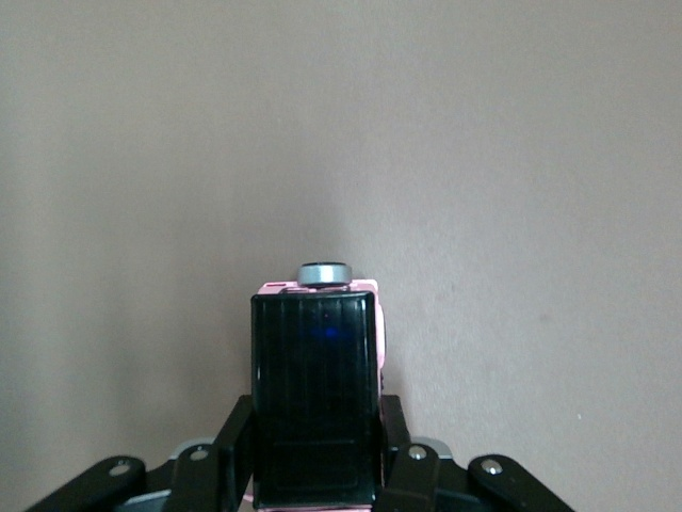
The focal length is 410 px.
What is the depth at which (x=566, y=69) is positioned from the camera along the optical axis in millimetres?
206

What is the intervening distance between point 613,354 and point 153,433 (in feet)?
0.71

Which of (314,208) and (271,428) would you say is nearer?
(271,428)

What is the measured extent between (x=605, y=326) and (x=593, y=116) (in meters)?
0.10

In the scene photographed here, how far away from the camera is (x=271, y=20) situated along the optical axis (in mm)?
206

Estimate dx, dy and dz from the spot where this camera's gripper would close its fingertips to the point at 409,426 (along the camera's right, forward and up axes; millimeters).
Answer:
(40, 23, -13)

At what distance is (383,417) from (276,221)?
0.10 m

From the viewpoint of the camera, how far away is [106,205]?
19.6 centimetres

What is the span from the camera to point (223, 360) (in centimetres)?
18.9

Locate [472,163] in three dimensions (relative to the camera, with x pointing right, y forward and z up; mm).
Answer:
(62, 200, 47)

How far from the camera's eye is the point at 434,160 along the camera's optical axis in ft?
0.66

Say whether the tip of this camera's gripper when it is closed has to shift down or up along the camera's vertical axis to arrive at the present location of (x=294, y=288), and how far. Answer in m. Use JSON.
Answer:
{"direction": "up", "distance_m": 0.053}

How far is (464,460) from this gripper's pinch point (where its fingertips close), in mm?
74

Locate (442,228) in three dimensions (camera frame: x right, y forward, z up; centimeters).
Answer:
(4.7, 19.7, 1.5)

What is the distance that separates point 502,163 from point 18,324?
241 mm

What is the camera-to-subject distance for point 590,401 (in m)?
0.19

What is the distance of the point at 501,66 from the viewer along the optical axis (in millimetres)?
205

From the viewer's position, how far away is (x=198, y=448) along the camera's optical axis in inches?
4.66

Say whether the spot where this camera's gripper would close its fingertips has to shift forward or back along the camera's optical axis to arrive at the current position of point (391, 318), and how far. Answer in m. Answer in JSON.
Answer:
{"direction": "forward", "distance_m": 0.028}

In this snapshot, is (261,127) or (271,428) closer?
(271,428)

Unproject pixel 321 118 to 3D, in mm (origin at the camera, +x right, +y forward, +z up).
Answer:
(-11, 201, 69)

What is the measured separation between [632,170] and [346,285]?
16.3 cm

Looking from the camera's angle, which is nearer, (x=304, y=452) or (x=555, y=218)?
(x=304, y=452)

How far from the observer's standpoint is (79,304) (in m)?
0.19

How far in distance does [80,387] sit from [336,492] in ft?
0.44
